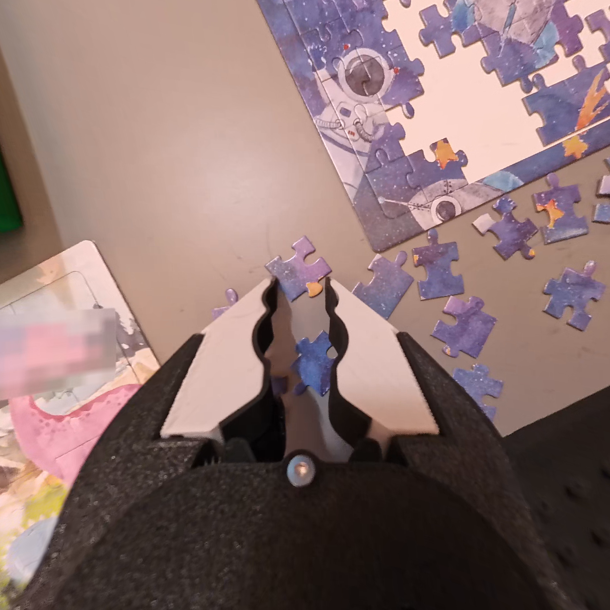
Input: is the dinosaur puzzle seen at (66,412) behind the surface at (356,400) depth-wise
Write 1 for yes and 0 for no.
Output: 1
Input: Depth reading at the surface at (16,193) (millimetres)?
Output: Around 153 mm.
Input: Estimate the true distance between the surface at (356,400) and the dinosaur puzzle seen at (66,412). Give it in millimetres.
Output: approx 177 mm
Input: Give me the range from the camera to the surface at (154,240). Give it in millimetres.
Output: Depth: 154 mm.
Input: Depth to the surface at (349,161), please. Give it in millimetres.
Output: Roughly 155 mm.
Input: What depth does the camera see the surface at (289,314) at (millimetres)?
Output: It's about 154 mm away.
